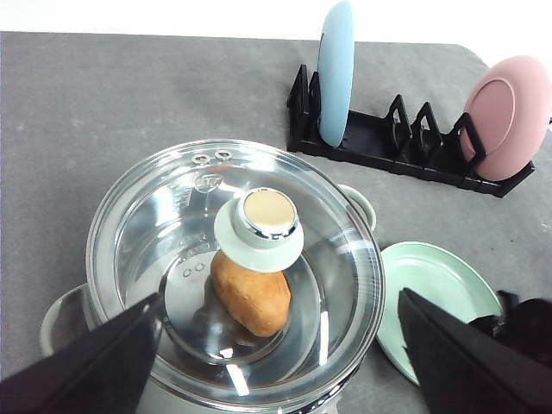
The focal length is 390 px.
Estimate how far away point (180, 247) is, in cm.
41.1
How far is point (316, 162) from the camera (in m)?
0.634
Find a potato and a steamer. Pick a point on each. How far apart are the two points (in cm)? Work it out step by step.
Potato: at (251, 293), depth ≈ 34.6 cm
Steamer: at (233, 285), depth ≈ 35.0 cm
Difference across the image ≈ 1.8 cm
Depth difference = 35.0 − 34.6 = 0.4 cm
Total distance = √(difference across the image² + depth difference²) = √(1.8² + 0.4²) = 1.8 cm
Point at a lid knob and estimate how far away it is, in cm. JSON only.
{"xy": [258, 228], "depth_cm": 27.5}
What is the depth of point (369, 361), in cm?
45.7
